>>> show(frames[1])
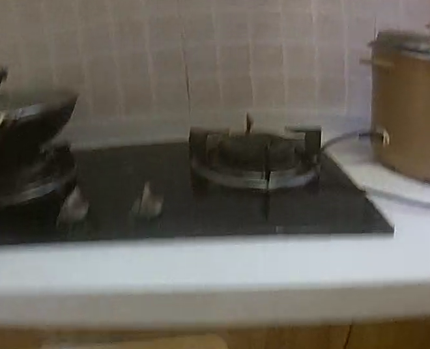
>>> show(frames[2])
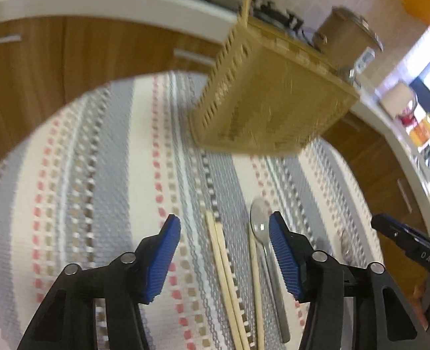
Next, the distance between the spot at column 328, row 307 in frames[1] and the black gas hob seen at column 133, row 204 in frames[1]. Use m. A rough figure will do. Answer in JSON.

{"answer_m": 0.30}

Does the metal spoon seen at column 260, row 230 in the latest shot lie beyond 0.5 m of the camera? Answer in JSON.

{"answer": false}

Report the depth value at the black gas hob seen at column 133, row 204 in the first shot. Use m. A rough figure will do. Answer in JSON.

{"answer_m": 0.55}

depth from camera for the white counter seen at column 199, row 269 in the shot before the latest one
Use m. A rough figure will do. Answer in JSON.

{"answer_m": 0.40}

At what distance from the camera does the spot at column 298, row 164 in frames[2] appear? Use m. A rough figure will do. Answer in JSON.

{"answer_m": 0.30}

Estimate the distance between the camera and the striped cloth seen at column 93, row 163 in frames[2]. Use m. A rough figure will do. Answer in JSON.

{"answer_m": 0.18}

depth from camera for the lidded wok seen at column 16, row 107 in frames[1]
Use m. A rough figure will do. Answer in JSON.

{"answer_m": 0.53}

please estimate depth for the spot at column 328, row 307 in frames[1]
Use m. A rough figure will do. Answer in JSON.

{"answer_m": 0.39}

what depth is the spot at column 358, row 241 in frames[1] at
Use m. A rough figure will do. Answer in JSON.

{"answer_m": 0.45}

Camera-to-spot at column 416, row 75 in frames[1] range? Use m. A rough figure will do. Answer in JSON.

{"answer_m": 0.59}

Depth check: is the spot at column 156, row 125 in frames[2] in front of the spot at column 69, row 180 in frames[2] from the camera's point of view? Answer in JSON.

{"answer": false}

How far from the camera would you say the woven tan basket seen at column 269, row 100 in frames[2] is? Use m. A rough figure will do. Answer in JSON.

{"answer_m": 0.19}

